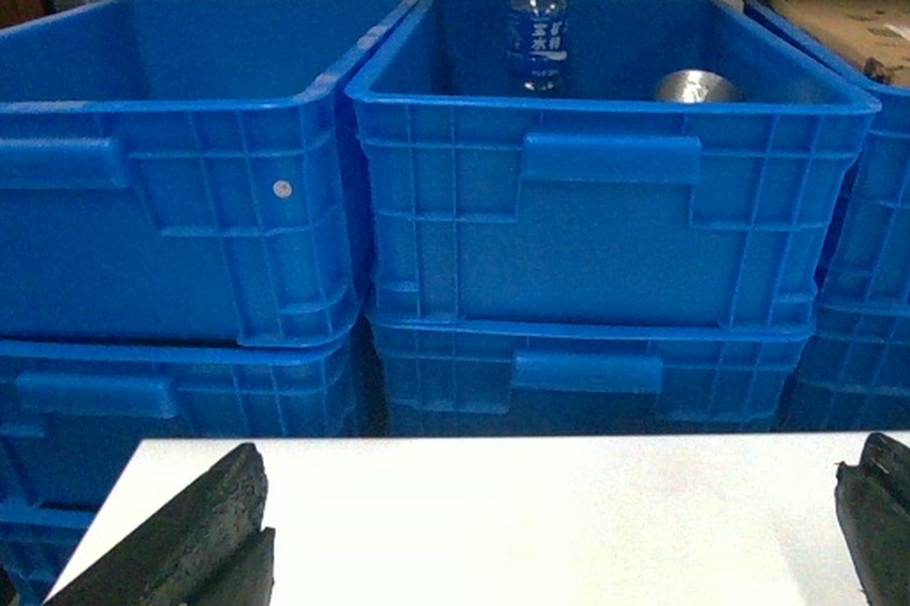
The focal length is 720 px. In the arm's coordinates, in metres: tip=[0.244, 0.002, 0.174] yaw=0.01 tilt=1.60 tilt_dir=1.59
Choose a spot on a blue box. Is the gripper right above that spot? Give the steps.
Blue box: at (603, 204)
Going straight down, the gripper lands: below the image
Error right in the image ~ 0.058 m
Error up in the image ~ 0.342 m
Image right, in the arm's axes = (cos(yaw), sin(yaw)) = (cos(0.01), sin(0.01)) = (1.000, 0.010)
Image up, in the arm's axes = (-sin(yaw), cos(yaw)) = (-0.010, 1.000)
Move = error right * image right + error up * image up = 0.058 * (1.000, 0.010) + 0.342 * (-0.010, 1.000) = (0.055, 0.343) m
Target = tip + move = (0.244, 0.002) + (0.055, 0.343) = (0.299, 0.345) m
Length of the move = sqrt(0.055**2 + 0.343**2) = 0.347 m
Lined up (within 0.02 m)? 0.347 >= 0.02, so no
